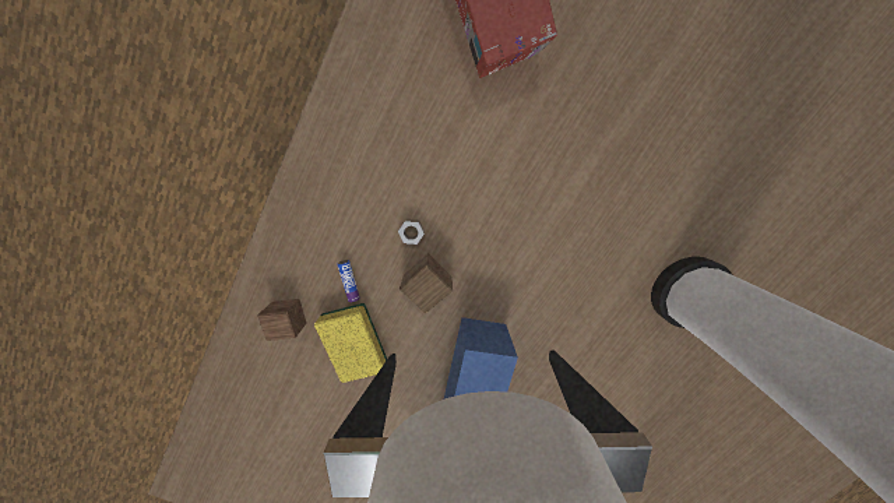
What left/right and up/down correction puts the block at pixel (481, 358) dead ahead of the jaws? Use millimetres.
25 mm to the right and 120 mm down
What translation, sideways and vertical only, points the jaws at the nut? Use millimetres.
54 mm to the left and 0 mm up
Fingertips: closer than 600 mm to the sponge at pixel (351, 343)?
yes
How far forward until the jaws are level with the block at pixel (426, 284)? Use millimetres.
about 183 mm
